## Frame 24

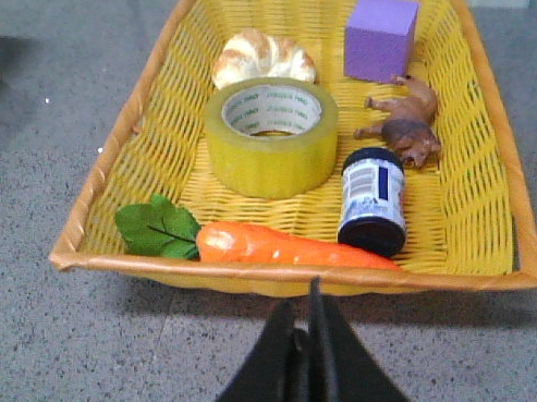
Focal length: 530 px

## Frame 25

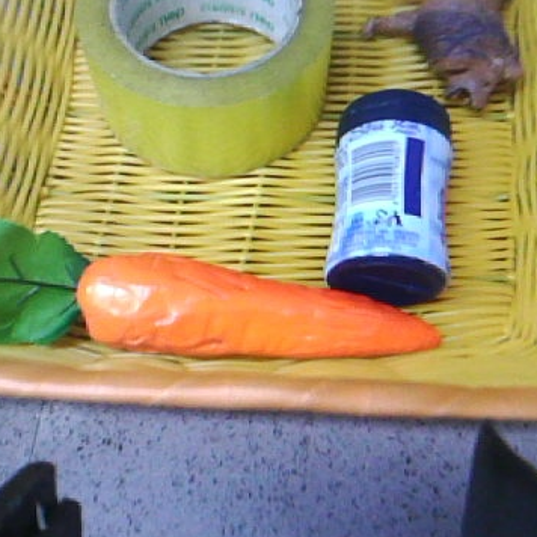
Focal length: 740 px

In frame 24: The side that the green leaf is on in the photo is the left.
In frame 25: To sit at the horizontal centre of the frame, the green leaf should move right.
